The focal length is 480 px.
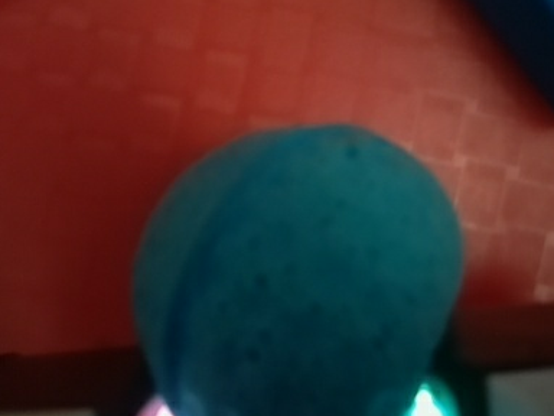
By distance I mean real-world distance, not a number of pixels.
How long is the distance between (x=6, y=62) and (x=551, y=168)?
0.10 meters

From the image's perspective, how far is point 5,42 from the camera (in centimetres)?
8.0

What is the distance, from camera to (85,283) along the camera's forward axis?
82 mm

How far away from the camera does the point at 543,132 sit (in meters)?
0.08

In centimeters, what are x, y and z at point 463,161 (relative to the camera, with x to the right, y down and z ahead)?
(3.2, -0.8, 7.9)

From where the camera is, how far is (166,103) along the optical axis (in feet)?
0.27

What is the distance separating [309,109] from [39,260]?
5.3 centimetres

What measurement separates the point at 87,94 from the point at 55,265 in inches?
1.17

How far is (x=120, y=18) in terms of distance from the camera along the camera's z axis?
8.1 cm

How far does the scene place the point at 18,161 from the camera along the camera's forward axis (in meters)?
0.08

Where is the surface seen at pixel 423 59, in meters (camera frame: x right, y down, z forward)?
(0.025, -0.025, 0.079)

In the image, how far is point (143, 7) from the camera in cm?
8.0

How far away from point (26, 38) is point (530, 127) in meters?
0.09

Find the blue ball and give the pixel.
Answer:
(300, 321)

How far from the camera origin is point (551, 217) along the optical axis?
7.9 cm
